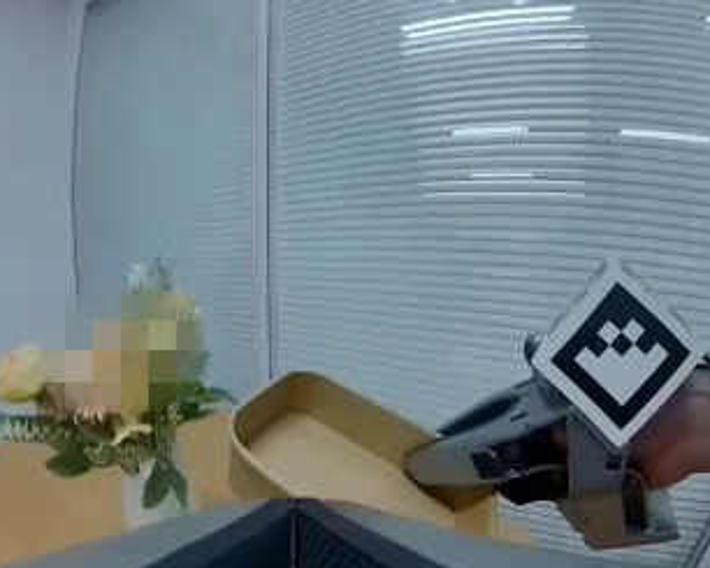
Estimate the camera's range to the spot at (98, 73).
The camera is 115.9 cm from the spot at (98, 73).
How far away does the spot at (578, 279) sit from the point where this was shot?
The spot at (578, 279) sits about 61.9 cm away.
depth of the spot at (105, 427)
The spot at (105, 427) sits about 18.5 cm away.
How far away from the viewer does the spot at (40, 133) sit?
Its depth is about 120.0 cm.
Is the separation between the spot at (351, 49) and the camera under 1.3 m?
yes
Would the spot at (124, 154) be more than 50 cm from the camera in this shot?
yes
